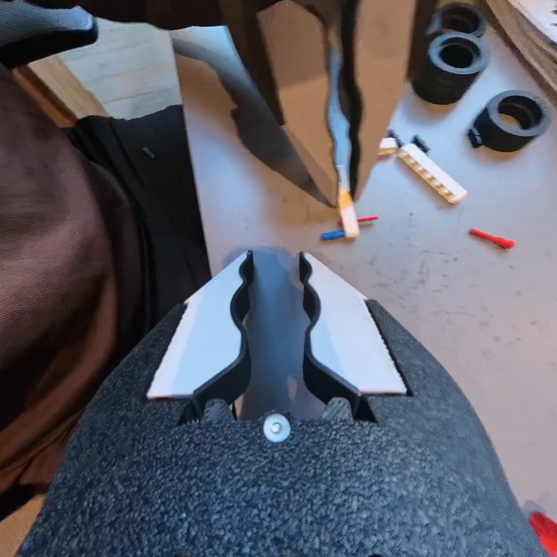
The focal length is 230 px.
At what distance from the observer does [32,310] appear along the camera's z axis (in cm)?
14.5

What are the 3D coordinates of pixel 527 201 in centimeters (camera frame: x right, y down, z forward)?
(17.4, -5.4, 16.3)

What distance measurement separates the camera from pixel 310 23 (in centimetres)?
9.7

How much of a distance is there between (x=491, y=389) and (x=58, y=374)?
0.290 metres

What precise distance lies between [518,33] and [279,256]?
0.270 meters

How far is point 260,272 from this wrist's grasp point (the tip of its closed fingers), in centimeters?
1.6

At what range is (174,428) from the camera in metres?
0.055

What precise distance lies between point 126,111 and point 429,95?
1.338 m

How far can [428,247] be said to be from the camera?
15.8 centimetres

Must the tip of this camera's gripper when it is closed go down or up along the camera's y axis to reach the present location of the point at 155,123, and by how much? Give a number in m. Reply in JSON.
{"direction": "up", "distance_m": 0.198}

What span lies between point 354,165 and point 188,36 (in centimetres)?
21.1

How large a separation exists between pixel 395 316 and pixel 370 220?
0.222 ft

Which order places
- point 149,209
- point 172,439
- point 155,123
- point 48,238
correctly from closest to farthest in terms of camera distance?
point 172,439 → point 48,238 → point 149,209 → point 155,123

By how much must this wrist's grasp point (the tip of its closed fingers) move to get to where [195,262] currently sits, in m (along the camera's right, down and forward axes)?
(-0.095, -0.004, 0.116)

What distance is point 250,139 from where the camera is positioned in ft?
0.606

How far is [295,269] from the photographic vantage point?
6.23 inches

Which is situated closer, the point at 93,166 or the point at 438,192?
the point at 438,192

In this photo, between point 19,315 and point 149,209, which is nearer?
point 19,315

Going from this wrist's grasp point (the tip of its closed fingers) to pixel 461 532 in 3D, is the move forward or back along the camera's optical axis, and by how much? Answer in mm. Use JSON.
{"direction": "back", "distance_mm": 114}

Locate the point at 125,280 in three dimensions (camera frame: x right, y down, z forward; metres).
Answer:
(-0.139, 0.001, 0.213)

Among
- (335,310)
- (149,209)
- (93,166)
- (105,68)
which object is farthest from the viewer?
(105,68)

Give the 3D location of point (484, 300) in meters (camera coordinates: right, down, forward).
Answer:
(0.131, 0.014, 0.148)

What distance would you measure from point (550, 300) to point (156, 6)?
33.7 cm

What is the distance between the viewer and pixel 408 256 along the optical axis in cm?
15.7

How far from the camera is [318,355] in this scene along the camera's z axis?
0.240 ft

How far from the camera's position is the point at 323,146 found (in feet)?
0.422

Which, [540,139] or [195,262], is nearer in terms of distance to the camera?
[540,139]
